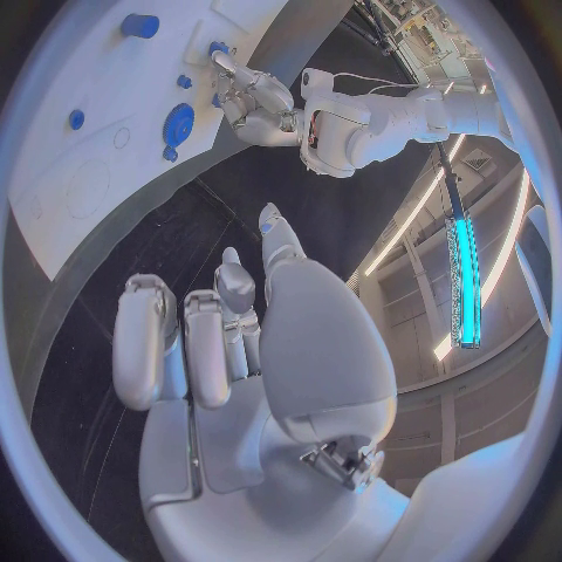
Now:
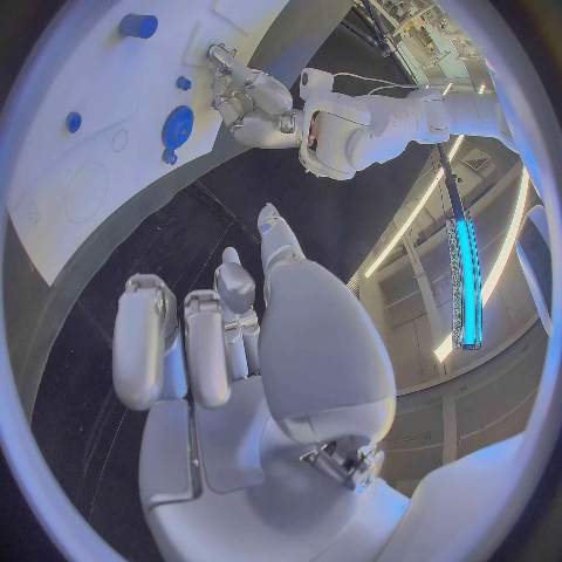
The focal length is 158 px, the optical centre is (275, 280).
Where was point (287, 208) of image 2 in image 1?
[288, 207]
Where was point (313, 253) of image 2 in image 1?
[313, 252]
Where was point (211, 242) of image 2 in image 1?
[211, 240]
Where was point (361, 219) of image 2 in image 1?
[361, 217]
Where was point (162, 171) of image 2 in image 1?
[163, 168]
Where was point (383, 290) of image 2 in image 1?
[383, 289]
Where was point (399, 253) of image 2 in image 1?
[399, 252]
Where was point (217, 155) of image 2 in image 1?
[217, 152]
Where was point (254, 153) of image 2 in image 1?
[254, 151]
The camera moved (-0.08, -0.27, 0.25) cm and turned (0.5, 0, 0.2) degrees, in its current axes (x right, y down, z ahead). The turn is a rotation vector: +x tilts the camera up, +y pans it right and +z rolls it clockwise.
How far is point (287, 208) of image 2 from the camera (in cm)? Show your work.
In image 1: (288, 207)
Lens distortion: too large to triangulate
Depth by eye ≈ 106.0 cm
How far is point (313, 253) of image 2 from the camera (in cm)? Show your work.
In image 1: (313, 252)
Lens distortion: small
Corrected for the turn = (313, 252) rotated by (-0.5, 0, -0.2) degrees = (313, 253)
Disparity in x = 313 - 313 = 0 px, too small to triangulate
Depth by eye ≈ 124.5 cm
